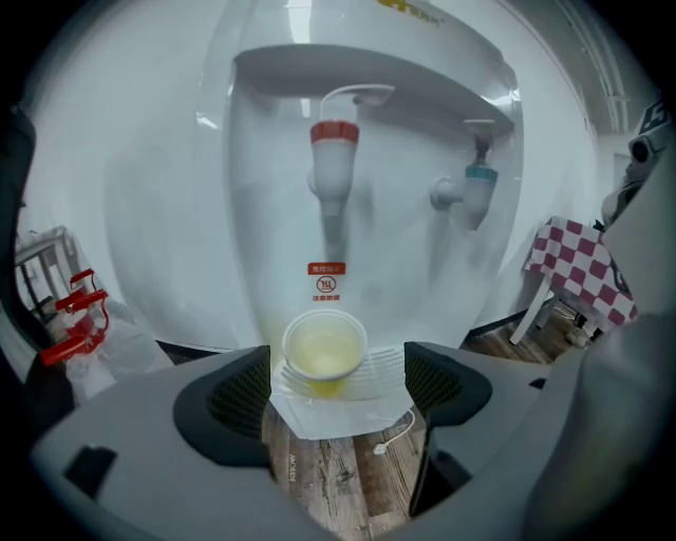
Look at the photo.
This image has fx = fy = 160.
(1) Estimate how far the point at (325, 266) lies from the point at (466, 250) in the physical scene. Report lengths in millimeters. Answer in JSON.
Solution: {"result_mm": 148}
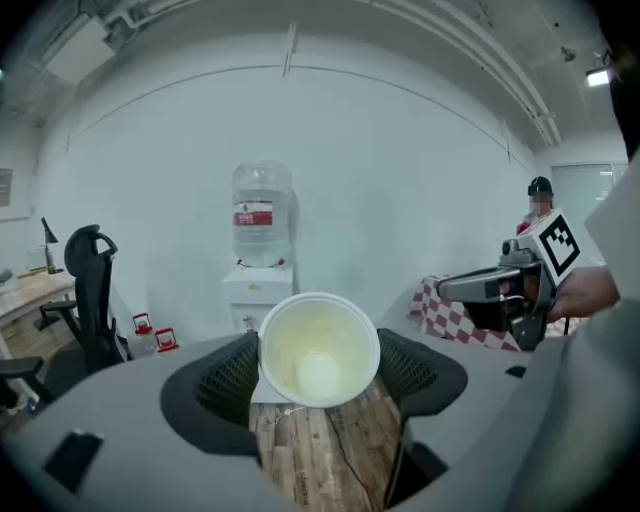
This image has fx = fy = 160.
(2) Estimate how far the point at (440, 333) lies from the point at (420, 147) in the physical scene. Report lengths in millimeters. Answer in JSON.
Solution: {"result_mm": 1245}
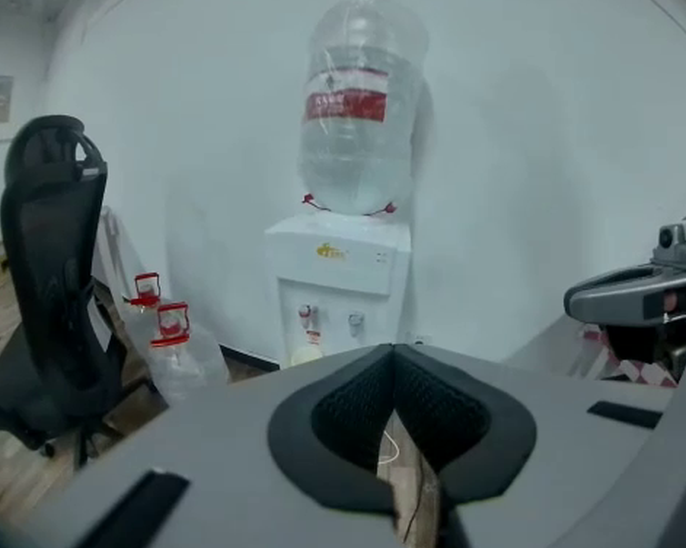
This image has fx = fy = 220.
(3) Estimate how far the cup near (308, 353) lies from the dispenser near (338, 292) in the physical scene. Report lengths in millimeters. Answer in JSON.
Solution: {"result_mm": 223}
